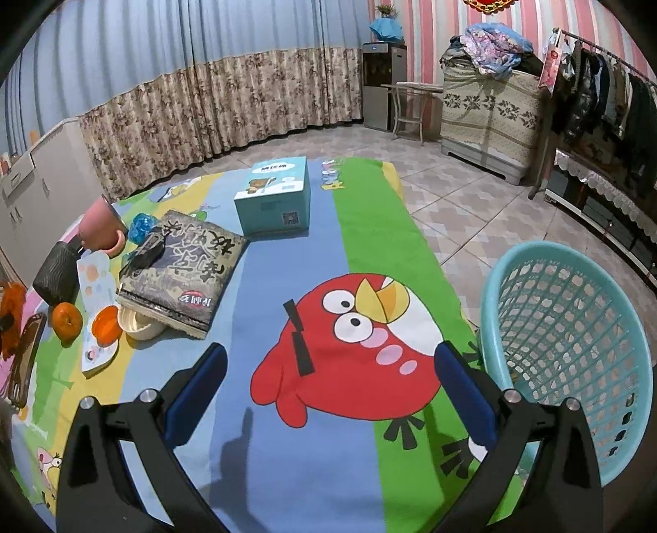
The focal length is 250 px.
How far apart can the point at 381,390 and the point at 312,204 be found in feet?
0.725

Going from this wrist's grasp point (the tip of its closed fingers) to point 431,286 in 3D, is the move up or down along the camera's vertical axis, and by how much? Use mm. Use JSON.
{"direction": "up", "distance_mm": 22}

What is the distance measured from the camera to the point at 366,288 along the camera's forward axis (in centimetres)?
19.7

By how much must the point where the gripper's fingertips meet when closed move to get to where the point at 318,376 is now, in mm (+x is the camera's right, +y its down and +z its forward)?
(-8, 30, 18)

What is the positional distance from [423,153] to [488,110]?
0.676m

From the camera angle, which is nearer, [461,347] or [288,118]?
[461,347]

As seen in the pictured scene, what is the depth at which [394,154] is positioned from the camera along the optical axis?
1.770 m

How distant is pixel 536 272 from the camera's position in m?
0.213

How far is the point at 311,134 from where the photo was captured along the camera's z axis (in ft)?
7.685

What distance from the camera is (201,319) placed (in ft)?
0.566

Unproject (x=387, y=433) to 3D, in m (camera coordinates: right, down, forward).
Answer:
(0.033, 0.092, 0.117)

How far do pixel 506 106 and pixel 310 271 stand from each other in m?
1.887

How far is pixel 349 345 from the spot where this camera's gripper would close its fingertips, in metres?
0.038

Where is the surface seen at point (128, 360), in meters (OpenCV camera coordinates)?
(-0.167, 0.076, 0.151)

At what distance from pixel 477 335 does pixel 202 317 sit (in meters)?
0.206

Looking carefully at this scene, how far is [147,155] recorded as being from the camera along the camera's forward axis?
5.230 ft

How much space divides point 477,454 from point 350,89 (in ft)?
10.017

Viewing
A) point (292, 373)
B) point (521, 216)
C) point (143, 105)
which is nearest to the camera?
point (292, 373)

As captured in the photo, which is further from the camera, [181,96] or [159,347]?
[181,96]

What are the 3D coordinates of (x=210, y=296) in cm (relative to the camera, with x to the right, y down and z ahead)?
(-9.5, 2.2, 18.6)

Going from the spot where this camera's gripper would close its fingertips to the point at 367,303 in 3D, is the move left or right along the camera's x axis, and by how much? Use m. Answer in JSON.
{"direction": "right", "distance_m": 0.027}

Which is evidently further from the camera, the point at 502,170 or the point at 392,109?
the point at 392,109

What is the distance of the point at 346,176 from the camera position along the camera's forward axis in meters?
0.345

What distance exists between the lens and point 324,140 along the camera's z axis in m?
2.129

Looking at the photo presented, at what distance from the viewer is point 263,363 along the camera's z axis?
155 millimetres

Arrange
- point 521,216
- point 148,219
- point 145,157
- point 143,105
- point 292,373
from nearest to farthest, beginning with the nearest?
point 292,373
point 148,219
point 521,216
point 143,105
point 145,157

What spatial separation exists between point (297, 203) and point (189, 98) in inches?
86.83
